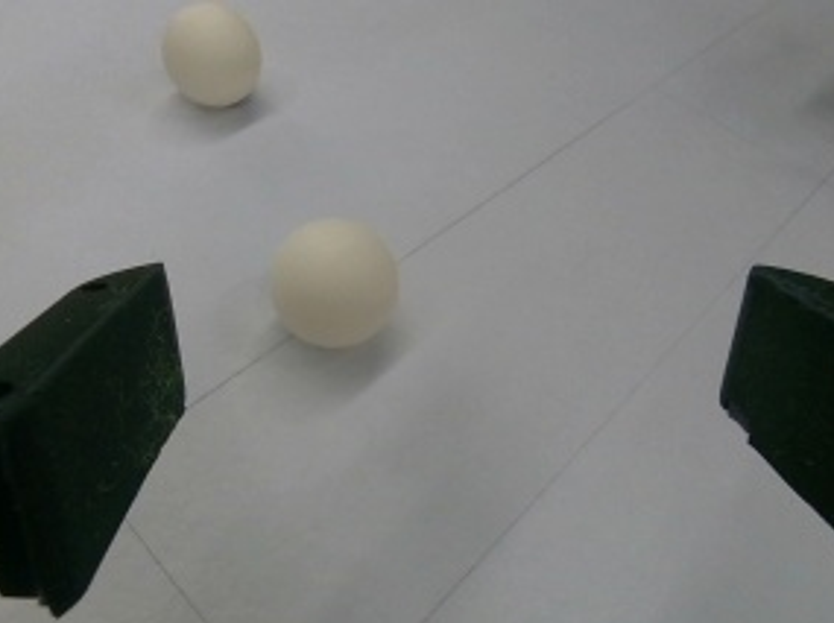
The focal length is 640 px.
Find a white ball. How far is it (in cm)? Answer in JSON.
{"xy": [212, 51], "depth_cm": 25.0}
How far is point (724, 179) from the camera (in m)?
0.283
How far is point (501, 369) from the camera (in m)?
0.211
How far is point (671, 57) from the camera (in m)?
0.341
